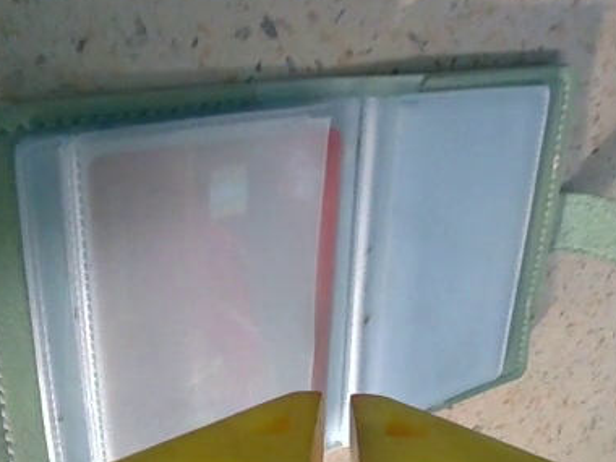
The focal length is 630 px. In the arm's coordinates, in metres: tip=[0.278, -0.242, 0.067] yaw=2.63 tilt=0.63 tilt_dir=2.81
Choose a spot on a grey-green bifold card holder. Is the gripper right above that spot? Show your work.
Grey-green bifold card holder: pixel (182, 256)
Spot straight below the gripper: (203, 296)
Error right in the image ~ -0.003 m
Error up in the image ~ 0.010 m
Image right, in the arm's axes = (cos(yaw), sin(yaw)) = (cos(2.63), sin(2.63)) = (-0.872, 0.490)
Image up, in the arm's axes = (-sin(yaw), cos(yaw)) = (-0.490, -0.872)
Move = error right * image right + error up * image up = -0.003 * (-0.872, 0.490) + 0.010 * (-0.490, -0.872) = (-0.002, -0.010) m
Goal = tip + move = (0.278, -0.242) + (-0.002, -0.010) = (0.276, -0.252) m
Distance to move = sqrt((-0.002)**2 + (-0.010)**2) = 0.010 m
Lined up (within 0.02 m)? 0.010 < 0.02, so yes
